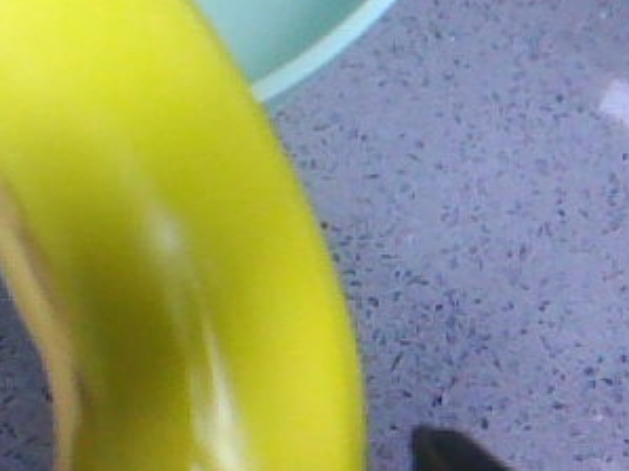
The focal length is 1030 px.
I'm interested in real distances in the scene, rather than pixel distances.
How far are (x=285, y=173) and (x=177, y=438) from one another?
27 millimetres

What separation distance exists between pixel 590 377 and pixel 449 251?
0.046 metres

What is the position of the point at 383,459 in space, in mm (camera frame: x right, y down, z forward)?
(16, 53, 247)

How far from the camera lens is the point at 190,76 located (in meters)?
0.093

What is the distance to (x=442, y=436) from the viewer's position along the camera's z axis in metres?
0.117

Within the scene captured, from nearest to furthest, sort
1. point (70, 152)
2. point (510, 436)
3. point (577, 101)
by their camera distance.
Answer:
1. point (70, 152)
2. point (510, 436)
3. point (577, 101)

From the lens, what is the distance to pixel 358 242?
264 millimetres

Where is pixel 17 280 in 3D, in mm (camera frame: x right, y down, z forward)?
(-29, 4, 98)

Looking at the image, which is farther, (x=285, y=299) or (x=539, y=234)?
(x=539, y=234)

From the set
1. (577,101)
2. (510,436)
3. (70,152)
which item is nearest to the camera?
(70,152)

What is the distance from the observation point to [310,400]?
0.314 ft

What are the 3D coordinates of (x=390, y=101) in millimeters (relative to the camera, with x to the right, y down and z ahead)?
(20, -35, 280)

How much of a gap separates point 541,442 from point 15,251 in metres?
0.188

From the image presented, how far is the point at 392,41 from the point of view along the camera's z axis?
0.939 ft

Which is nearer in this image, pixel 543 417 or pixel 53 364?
pixel 53 364

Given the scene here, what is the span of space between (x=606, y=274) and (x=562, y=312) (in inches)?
0.65

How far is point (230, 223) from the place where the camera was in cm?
9.3

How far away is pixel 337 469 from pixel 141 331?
2.2cm

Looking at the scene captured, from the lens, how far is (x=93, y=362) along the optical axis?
0.309 ft

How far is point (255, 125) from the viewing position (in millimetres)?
97

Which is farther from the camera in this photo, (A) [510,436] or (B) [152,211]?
(A) [510,436]

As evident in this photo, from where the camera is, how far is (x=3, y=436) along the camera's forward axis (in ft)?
0.748

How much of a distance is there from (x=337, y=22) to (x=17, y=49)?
100mm
